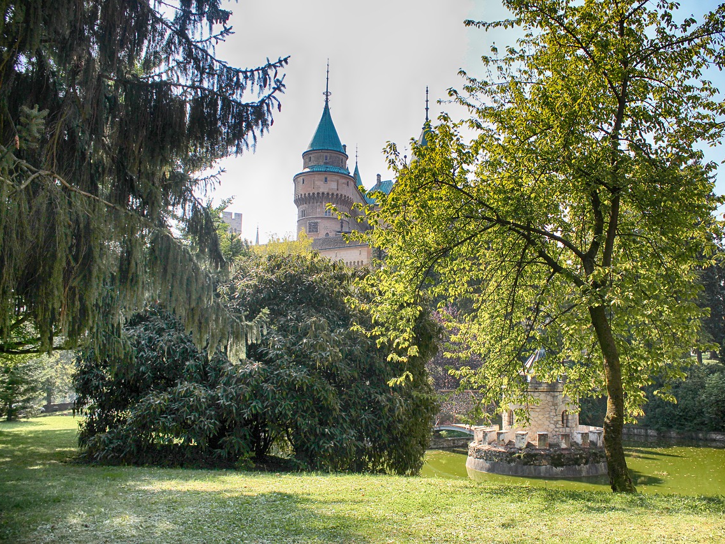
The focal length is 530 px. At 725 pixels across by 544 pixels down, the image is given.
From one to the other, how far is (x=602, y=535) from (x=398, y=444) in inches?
280

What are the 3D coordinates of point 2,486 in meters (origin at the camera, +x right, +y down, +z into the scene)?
(-4.66, 2.78, 6.98)

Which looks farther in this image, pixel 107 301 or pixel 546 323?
pixel 546 323

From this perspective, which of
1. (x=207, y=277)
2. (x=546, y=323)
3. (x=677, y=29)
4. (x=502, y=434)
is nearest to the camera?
(x=207, y=277)

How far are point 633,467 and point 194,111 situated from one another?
63.2 feet

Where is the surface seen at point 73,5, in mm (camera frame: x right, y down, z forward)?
(-2387, -2201, 4435)

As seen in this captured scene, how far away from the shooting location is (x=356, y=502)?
647cm

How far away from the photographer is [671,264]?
8160 millimetres

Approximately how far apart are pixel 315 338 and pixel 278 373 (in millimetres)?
1158

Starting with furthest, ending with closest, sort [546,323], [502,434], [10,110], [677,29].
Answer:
[502,434] > [546,323] > [677,29] > [10,110]

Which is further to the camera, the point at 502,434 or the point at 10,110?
the point at 502,434

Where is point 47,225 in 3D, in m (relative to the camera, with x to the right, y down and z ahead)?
(-2.72, -0.40, 4.65)

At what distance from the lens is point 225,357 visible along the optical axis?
37.3 ft

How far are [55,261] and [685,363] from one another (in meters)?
9.39

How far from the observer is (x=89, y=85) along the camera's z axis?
4979 mm

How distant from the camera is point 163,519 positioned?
5387 millimetres

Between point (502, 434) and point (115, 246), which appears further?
point (502, 434)

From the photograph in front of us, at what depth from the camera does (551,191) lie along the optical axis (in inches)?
333

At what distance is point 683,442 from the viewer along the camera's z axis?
86.7ft

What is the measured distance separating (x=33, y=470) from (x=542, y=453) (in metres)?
14.9

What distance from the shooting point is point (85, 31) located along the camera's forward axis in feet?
16.2

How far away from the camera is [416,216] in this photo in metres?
8.50

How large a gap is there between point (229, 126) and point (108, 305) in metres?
3.13
